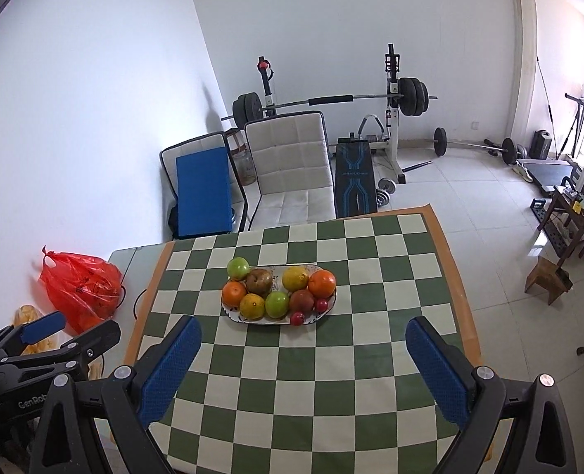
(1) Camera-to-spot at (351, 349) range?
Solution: 0.48 m
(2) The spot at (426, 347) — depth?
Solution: 0.08 m
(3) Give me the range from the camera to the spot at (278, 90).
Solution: 2.02 m
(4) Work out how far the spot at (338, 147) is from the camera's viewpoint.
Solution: 2.07 m
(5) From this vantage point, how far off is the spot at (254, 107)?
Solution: 1.74 m
